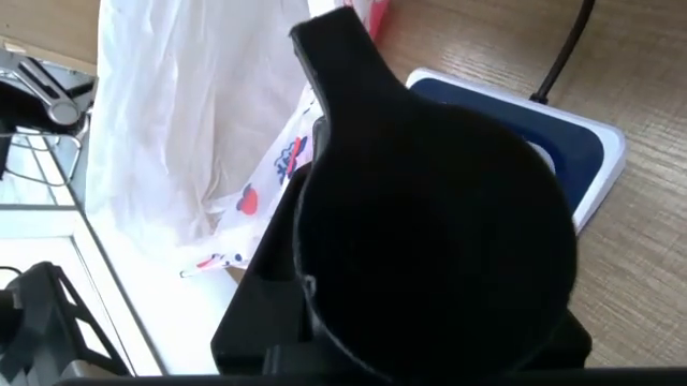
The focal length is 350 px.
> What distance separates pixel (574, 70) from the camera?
About 18.3 centimetres.
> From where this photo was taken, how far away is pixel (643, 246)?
About 15.9 centimetres.
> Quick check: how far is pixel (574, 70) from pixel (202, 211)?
About 31.5 centimetres.
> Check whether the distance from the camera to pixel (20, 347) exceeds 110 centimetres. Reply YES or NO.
NO.
